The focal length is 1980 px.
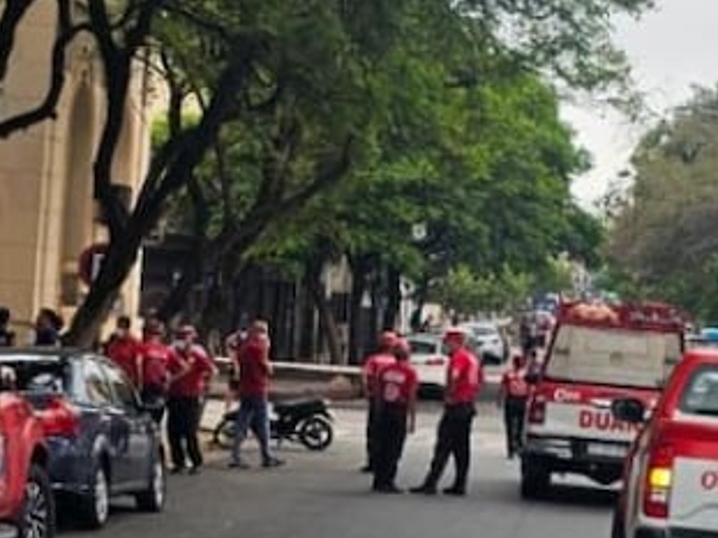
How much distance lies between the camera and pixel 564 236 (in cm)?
6233

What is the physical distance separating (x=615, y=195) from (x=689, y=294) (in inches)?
366

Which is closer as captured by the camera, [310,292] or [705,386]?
[705,386]

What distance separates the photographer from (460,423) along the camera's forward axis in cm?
2197

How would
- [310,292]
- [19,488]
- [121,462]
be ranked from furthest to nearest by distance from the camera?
[310,292] > [121,462] > [19,488]

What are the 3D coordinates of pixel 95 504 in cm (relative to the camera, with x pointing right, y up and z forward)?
(-225, -201, 1684)

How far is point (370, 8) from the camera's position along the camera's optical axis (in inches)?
599

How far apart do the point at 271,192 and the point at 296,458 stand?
186 inches

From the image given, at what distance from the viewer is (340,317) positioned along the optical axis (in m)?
73.4

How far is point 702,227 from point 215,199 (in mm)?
32759

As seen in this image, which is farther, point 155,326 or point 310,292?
point 310,292

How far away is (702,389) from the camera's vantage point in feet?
39.0

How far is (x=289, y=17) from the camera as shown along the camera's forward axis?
21.0m

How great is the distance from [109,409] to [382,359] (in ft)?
19.4

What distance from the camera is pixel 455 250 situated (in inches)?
2189

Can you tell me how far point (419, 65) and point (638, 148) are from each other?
181ft

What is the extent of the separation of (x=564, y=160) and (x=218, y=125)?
36786 millimetres

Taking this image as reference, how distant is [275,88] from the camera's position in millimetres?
24377

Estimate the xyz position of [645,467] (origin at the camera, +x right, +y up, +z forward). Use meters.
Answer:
(1.59, -1.10, 11.00)

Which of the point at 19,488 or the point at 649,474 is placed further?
the point at 19,488

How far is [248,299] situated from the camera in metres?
59.0

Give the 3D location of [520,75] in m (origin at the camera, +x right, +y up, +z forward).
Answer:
(2.15, 2.59, 26.54)

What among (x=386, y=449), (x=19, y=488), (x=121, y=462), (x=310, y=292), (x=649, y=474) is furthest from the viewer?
(x=310, y=292)
